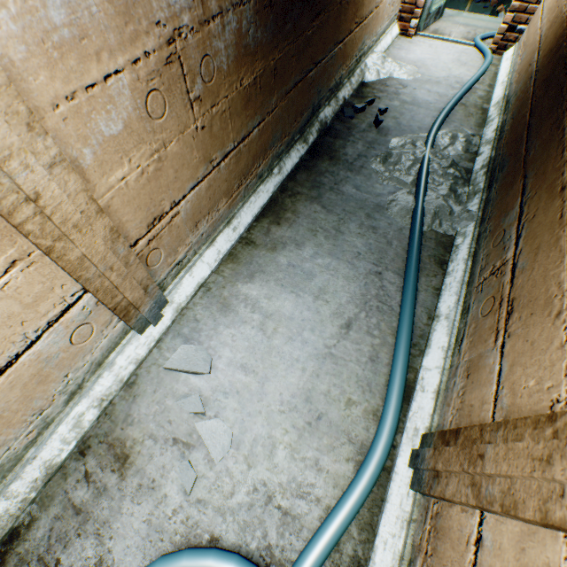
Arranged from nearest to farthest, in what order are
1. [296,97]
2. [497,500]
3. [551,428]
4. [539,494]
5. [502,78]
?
[539,494] < [551,428] < [497,500] < [296,97] < [502,78]

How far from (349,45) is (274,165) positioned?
5.66 ft

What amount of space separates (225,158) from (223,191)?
0.22 meters

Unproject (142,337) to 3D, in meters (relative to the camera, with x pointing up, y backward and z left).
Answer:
(-0.33, -1.71, 0.85)

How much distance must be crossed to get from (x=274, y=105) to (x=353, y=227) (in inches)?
43.0

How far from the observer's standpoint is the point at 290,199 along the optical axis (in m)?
2.49

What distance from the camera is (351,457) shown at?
1.49 metres

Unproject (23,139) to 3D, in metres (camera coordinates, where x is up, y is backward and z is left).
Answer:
(0.42, -0.82, 0.76)

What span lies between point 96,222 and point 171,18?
86cm

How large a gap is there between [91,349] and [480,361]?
73.8 inches

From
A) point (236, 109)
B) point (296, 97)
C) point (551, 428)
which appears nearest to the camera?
point (551, 428)

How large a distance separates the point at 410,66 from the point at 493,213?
3.12m

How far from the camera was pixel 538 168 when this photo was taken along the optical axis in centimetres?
157

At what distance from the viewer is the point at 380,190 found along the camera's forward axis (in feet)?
8.41

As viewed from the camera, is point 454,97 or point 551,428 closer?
point 551,428

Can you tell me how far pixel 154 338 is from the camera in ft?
5.79

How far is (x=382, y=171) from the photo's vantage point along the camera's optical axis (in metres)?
2.68

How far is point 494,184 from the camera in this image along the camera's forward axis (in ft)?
7.16

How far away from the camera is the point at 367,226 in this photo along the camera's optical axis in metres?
2.34

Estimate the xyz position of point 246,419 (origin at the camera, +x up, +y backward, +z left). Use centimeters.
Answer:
(-76, -158, 21)

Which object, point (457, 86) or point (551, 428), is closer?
point (551, 428)

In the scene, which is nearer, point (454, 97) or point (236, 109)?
point (236, 109)

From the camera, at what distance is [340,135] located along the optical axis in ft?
9.87
